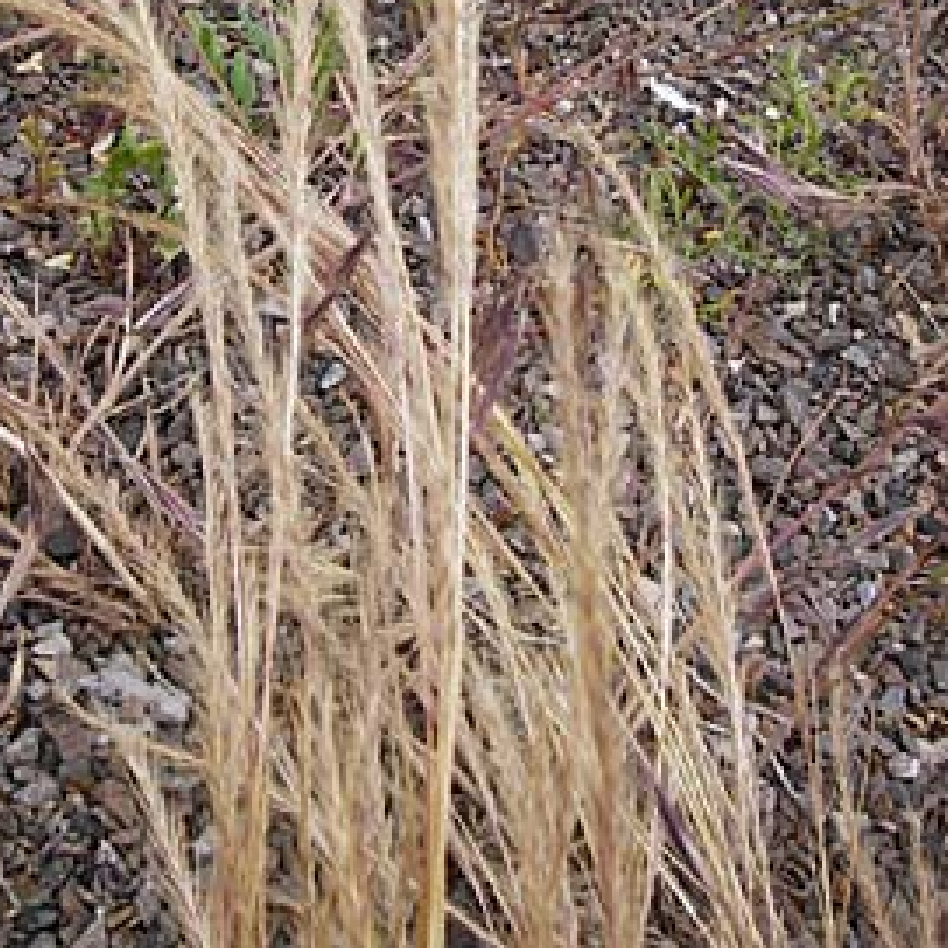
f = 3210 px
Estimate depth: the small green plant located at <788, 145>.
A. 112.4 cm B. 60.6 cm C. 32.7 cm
A
